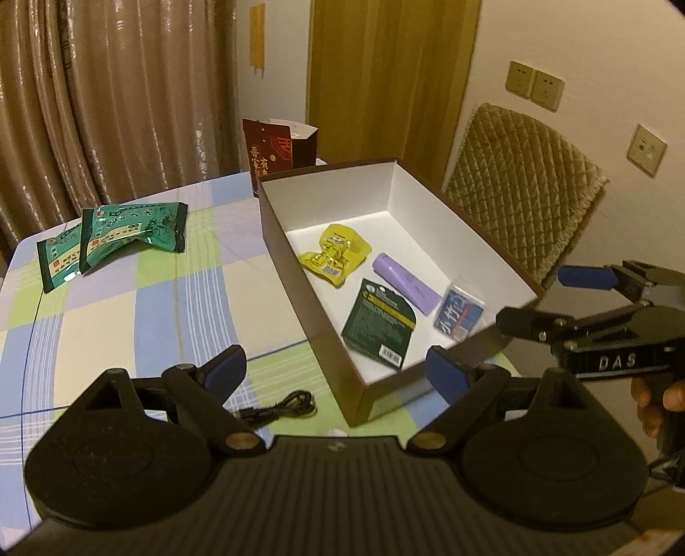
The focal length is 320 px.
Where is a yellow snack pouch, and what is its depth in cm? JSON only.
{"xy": [346, 249], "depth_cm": 49.0}
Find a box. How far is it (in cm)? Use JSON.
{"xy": [279, 145], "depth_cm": 49.1}
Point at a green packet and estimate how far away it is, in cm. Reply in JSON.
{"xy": [381, 321], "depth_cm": 39.2}
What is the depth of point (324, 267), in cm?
46.7
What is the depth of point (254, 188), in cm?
59.4
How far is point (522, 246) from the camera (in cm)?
71.7
